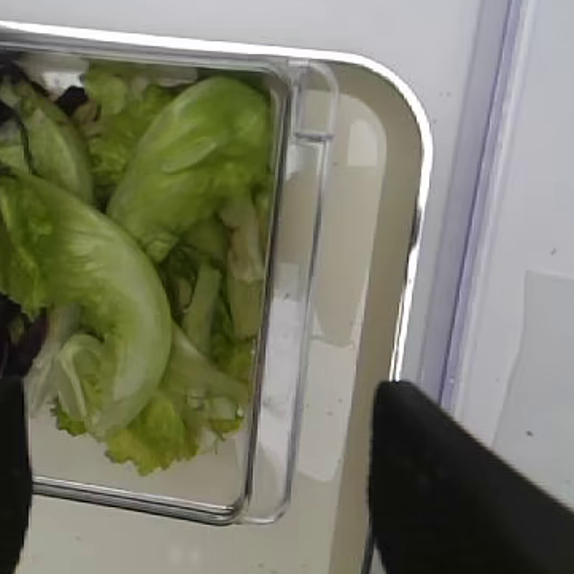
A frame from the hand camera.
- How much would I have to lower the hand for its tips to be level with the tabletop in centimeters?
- The tips are 14.9 cm up.
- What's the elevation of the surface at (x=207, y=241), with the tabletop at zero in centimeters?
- It's 3.0 cm up.
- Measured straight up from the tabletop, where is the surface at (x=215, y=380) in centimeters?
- It's 2.7 cm up.
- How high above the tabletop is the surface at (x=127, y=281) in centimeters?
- Its height is 3.9 cm.
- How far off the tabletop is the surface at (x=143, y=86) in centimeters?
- It's 1.6 cm up.
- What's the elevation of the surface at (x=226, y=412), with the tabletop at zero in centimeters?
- It's 2.4 cm up.
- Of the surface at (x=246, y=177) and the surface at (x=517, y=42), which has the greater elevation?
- The surface at (x=246, y=177) is higher.
